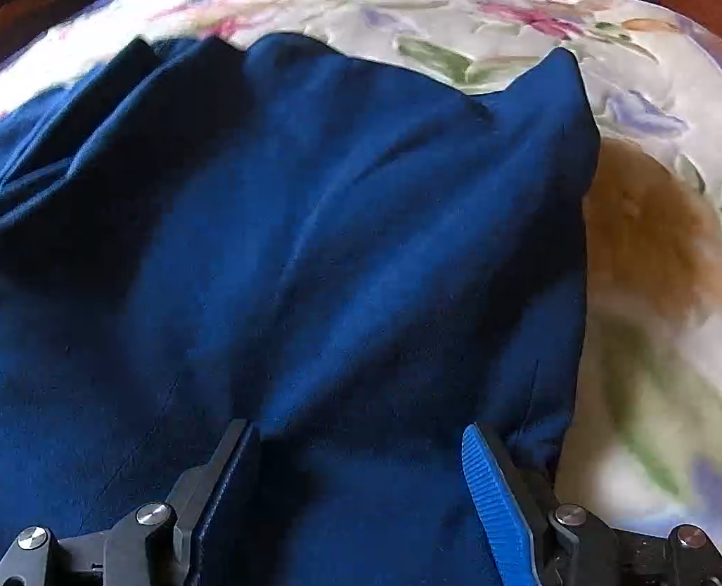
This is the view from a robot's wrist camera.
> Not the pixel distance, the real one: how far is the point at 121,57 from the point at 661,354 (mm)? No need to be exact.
385 millimeters
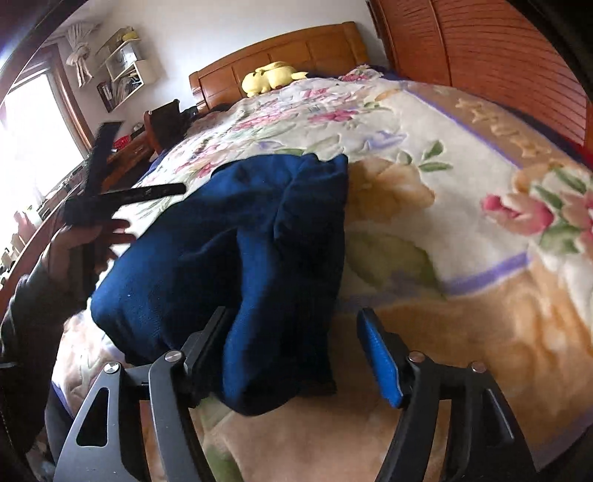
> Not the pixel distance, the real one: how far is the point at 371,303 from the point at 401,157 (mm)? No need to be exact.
237 millimeters
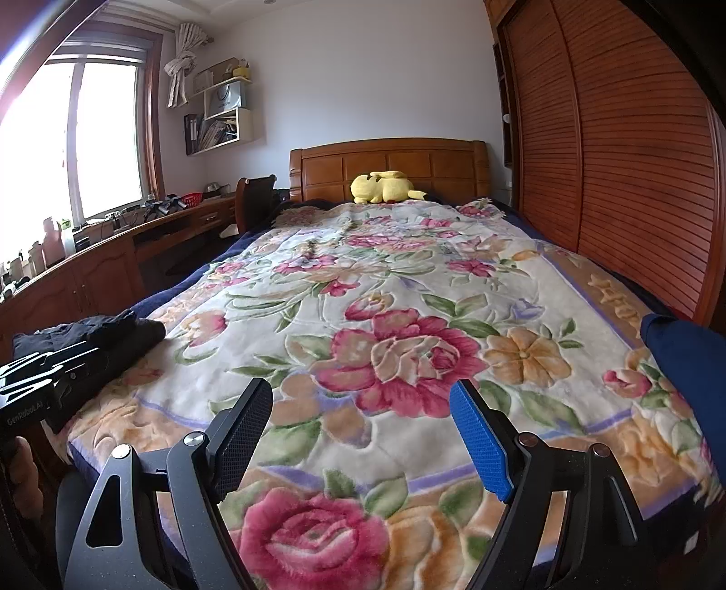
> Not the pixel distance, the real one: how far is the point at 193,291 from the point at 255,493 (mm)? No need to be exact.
742 millimeters
